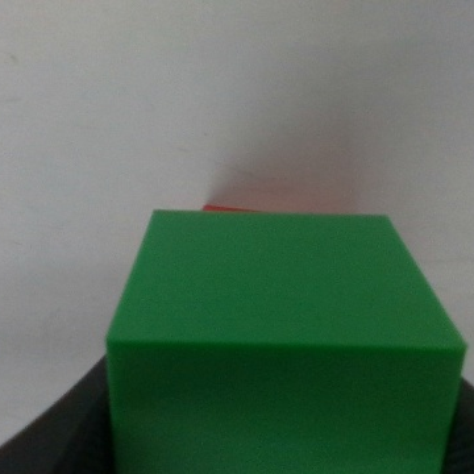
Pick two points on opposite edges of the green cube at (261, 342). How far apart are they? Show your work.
True size ≈ 5.6 cm
Opposite edges: (107, 342), (464, 342)
Size in pixels = 464 - 107 = 357 px
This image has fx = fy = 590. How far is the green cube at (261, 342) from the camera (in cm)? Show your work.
Depth = focal length * true size / size in pixels = 590 * 5.6 / 357 = 9.3 cm
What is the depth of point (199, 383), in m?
0.094
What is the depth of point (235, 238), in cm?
13.4
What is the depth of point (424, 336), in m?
0.097
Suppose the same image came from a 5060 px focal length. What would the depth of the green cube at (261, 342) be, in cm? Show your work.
Depth = focal length * true size / size in pixels = 5060 * 5.6 / 357 = 79.4 cm
